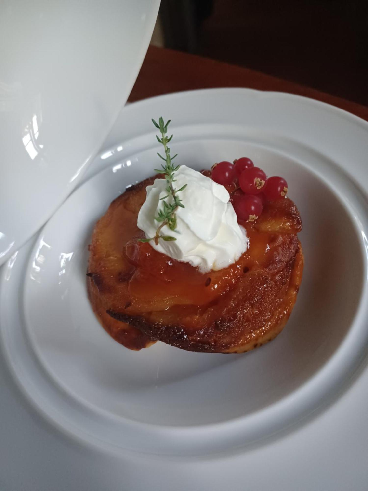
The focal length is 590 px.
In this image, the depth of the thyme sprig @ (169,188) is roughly 24.9cm.
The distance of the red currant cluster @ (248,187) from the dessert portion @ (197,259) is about 4.9cm.
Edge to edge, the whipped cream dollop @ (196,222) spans 5.0cm.
